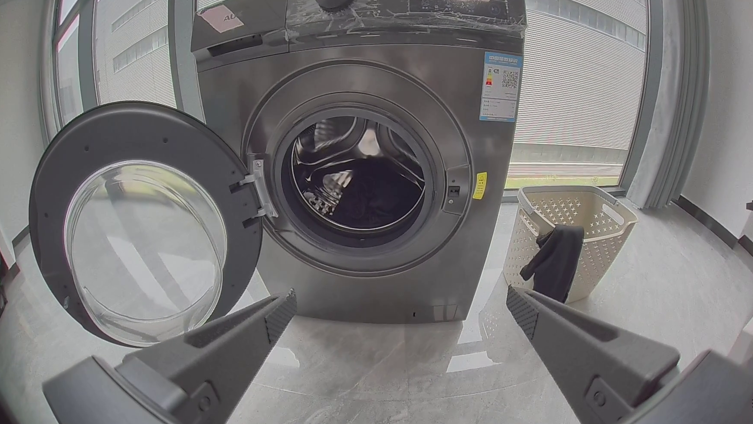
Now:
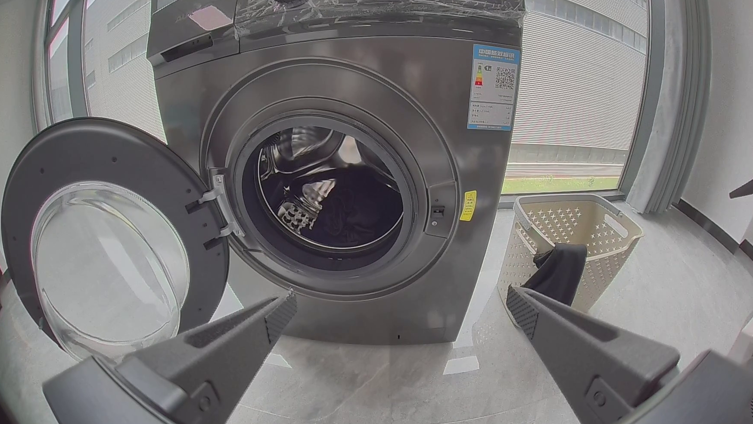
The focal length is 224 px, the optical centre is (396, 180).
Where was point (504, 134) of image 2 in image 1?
[509, 125]
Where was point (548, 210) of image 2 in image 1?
[550, 200]
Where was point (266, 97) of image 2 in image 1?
[310, 91]
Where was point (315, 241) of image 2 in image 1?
[339, 223]
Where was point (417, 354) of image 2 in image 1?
[430, 332]
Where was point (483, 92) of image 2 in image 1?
[492, 91]
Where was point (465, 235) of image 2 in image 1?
[477, 213]
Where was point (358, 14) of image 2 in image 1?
[394, 25]
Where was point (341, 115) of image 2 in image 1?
[376, 108]
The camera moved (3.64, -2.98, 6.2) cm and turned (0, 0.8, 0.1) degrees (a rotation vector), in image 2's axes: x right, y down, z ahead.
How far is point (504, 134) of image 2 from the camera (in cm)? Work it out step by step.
In image 1: (509, 125)
Lens distortion: too large to triangulate
Depth: about 29.3 cm
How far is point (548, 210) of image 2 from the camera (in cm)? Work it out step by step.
In image 1: (550, 200)
Lens distortion: too large to triangulate
Depth: about 64.4 cm
